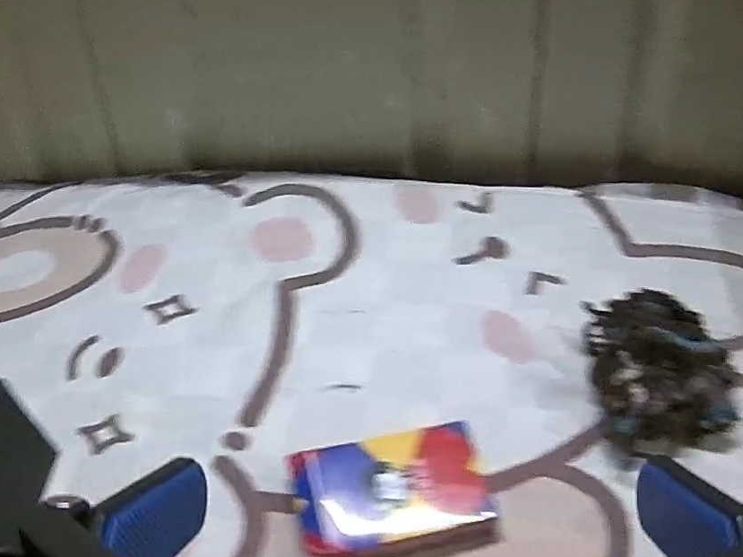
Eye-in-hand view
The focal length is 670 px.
A ruler laid along the colourful card pack would read about 0.091 metres.
